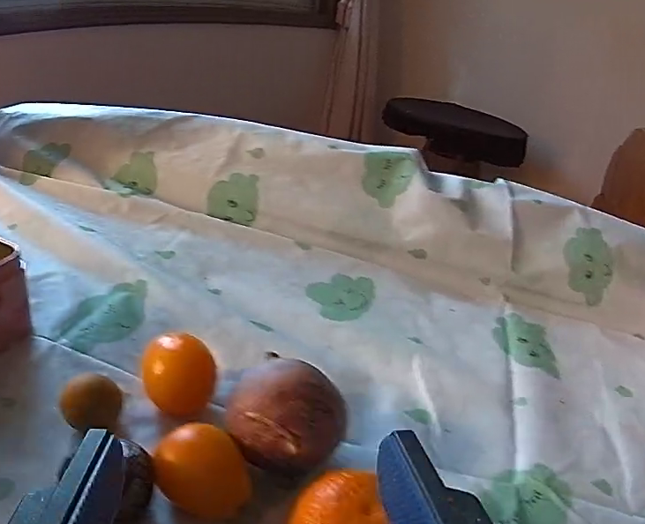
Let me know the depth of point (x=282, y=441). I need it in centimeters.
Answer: Somewhere near 18.8cm.
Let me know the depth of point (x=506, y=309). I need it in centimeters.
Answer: Somewhere near 37.0cm.
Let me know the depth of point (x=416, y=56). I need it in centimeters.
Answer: Somewhere near 247.8cm.
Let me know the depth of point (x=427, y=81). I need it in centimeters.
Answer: Somewhere near 249.3cm.
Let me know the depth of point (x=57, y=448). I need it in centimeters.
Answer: Somewhere near 19.8cm.
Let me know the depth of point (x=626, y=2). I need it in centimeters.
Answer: Somewhere near 187.7cm.
